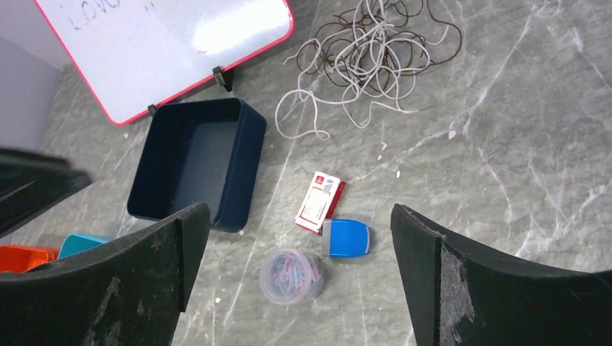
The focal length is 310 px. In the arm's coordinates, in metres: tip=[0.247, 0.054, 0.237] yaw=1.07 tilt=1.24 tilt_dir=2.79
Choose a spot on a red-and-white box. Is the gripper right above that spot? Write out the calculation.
Red-and-white box: pixel (325, 187)
Spot straight below the gripper: (391, 251)
Error right in the image ≈ -0.071 m
Error up in the image ≈ 0.079 m
Image right, in the arm's axes = (cos(yaw), sin(yaw)) = (cos(1.07), sin(1.07)) = (0.480, 0.877)
Image up, in the arm's axes = (-sin(yaw), cos(yaw)) = (-0.877, 0.480)
Move = error right × image right + error up × image up = -0.071 × (0.480, 0.877) + 0.079 × (-0.877, 0.480) = (-0.103, -0.024) m
Goal = tip + move = (0.247, 0.054) + (-0.103, -0.024) = (0.144, 0.030) m
Length of the move = √((-0.103)² + (-0.024)²) = 0.106 m
Lined up (within 0.02 m)? 0.106 ≥ 0.02, so no
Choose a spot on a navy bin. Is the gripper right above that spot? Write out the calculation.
Navy bin: pixel (198, 163)
Spot straight below the gripper: (391, 251)
Error right in the image ≈ -0.299 m
Error up in the image ≈ 0.151 m
Image right, in the arm's axes = (cos(yaw), sin(yaw)) = (cos(1.07), sin(1.07)) = (0.480, 0.877)
Image up, in the arm's axes = (-sin(yaw), cos(yaw)) = (-0.877, 0.480)
Move = error right × image right + error up × image up = -0.299 × (0.480, 0.877) + 0.151 × (-0.877, 0.480) = (-0.276, -0.190) m
Goal = tip + move = (0.247, 0.054) + (-0.276, -0.190) = (-0.029, -0.136) m
Length of the move = √((-0.276)² + (-0.190)²) = 0.335 m
Lined up (within 0.02 m)? 0.335 ≥ 0.02, so no
